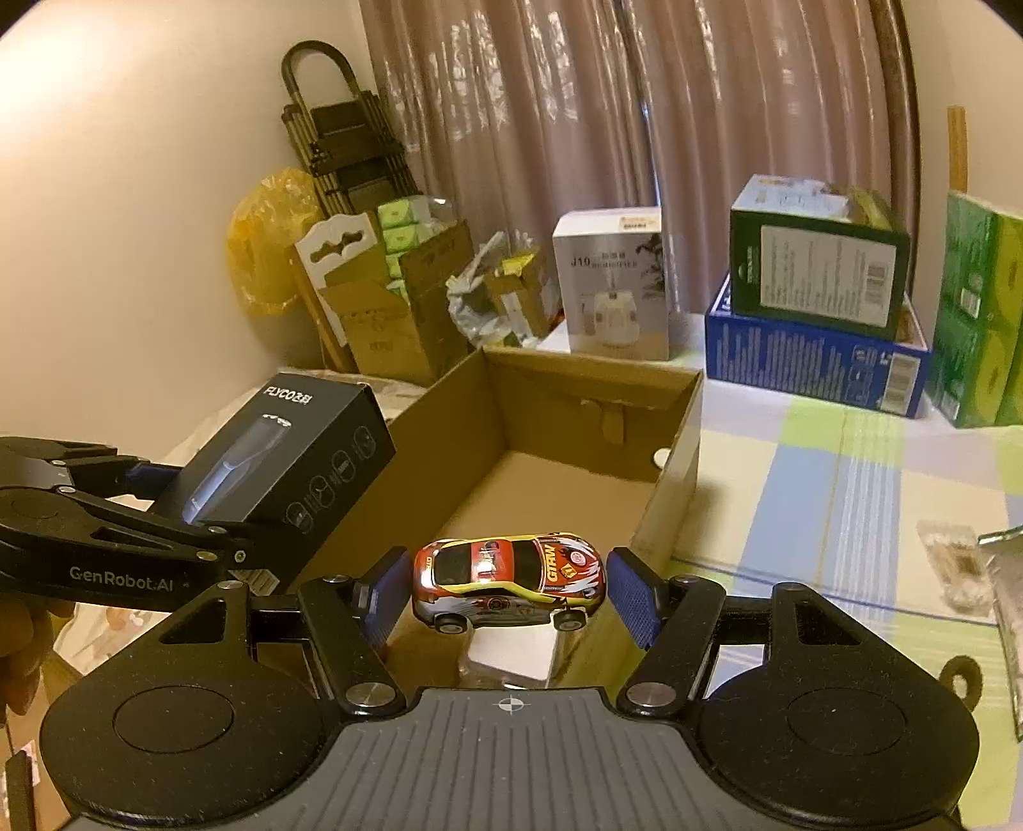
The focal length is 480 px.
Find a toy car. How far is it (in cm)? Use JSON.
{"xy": [495, 581], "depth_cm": 12.4}
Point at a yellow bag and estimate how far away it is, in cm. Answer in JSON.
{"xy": [279, 211], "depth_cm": 124.0}
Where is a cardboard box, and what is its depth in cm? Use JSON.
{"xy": [818, 252], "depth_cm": 38.8}
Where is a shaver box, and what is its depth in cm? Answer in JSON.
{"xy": [296, 457], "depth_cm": 19.2}
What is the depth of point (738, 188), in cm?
118.8
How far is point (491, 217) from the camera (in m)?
1.694
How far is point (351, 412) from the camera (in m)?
0.212
